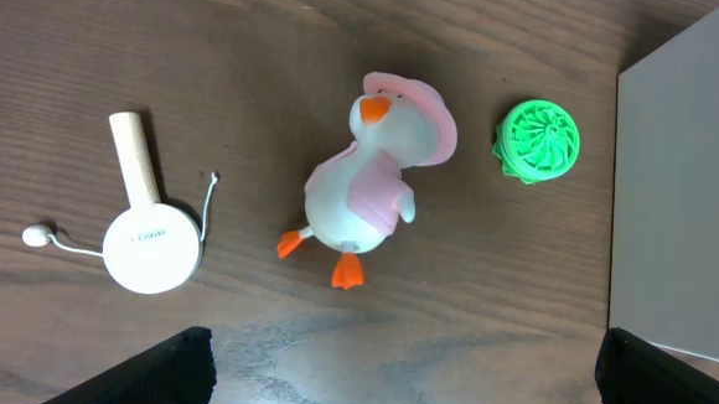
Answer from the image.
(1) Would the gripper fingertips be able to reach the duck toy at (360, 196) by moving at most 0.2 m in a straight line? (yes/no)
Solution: Yes.
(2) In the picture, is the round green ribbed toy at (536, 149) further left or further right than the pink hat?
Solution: Right.
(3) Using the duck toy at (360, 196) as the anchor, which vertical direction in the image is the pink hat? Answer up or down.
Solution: Up.
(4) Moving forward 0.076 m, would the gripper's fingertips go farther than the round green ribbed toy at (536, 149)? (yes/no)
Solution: No.
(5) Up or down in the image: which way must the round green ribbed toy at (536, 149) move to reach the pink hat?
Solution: Up.
